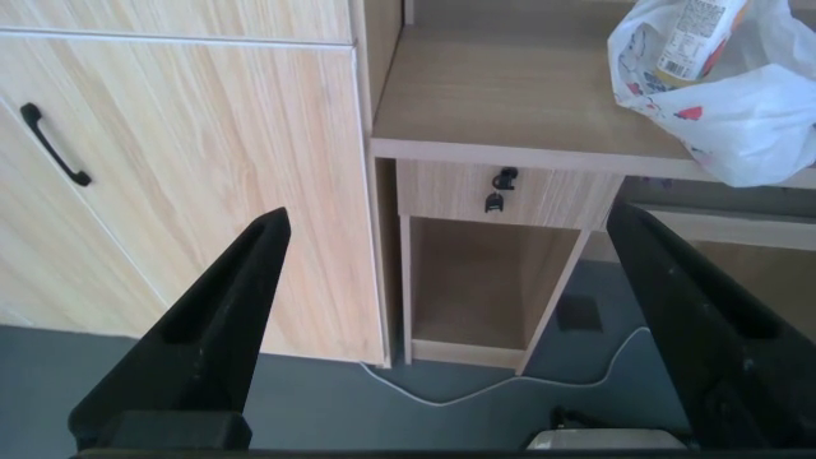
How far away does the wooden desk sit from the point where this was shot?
The wooden desk sits about 50.2 centimeters away.
